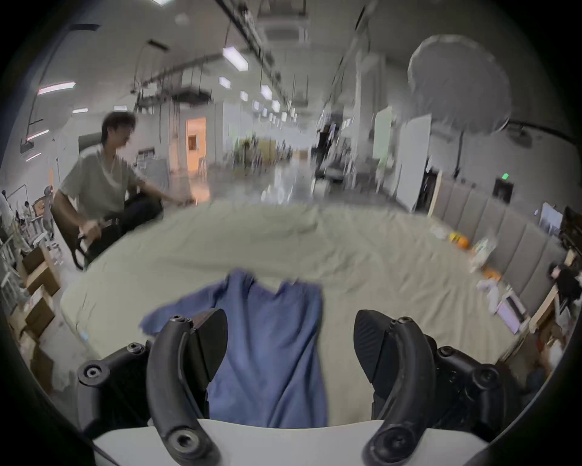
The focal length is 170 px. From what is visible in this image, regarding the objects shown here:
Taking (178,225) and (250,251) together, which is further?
(178,225)

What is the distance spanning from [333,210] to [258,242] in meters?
0.56

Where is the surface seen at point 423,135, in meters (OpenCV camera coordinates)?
(2.219, -1.639, 2.021)

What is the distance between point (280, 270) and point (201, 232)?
0.43 metres

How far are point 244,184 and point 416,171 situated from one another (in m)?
3.69

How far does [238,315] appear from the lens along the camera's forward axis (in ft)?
1.15

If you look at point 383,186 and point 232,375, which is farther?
point 383,186

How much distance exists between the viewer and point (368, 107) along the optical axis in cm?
457.7

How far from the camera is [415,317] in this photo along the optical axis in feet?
1.18

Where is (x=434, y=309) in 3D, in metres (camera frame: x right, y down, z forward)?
(0.435, 0.231, 0.374)

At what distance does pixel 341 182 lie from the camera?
159.31 inches

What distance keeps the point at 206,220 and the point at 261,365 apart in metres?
0.76

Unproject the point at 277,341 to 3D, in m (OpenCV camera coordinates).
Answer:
(-0.028, 0.220, 0.308)

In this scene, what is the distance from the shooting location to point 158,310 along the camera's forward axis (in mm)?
326

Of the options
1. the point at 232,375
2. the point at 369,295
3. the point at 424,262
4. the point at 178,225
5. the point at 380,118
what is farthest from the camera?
the point at 380,118

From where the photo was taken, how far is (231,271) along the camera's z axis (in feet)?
1.64

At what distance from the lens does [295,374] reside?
0.25 metres

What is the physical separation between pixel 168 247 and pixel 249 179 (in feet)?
13.52

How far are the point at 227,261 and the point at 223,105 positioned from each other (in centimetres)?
780.0

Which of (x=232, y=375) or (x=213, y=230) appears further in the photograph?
(x=213, y=230)

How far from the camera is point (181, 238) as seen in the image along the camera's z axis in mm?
662

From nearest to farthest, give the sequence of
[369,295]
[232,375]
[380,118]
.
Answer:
1. [232,375]
2. [369,295]
3. [380,118]

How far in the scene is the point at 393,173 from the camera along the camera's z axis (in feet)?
11.09
